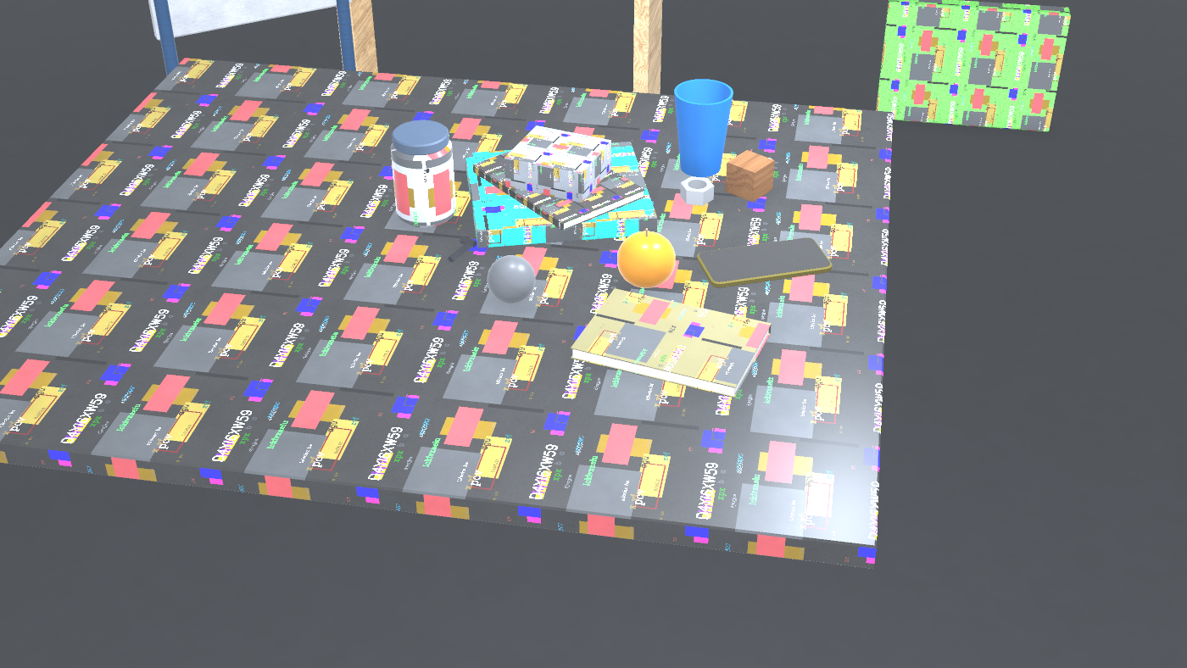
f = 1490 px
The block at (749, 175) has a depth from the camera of 1.93 metres.
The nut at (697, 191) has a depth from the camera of 1.93 metres.
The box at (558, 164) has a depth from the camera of 1.87 metres.
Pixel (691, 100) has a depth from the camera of 2.00 metres.
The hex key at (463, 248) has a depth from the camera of 1.84 metres.
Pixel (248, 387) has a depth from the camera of 1.62 metres.
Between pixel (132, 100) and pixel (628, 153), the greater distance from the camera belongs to pixel (132, 100).
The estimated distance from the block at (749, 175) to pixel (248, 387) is 0.71 metres.
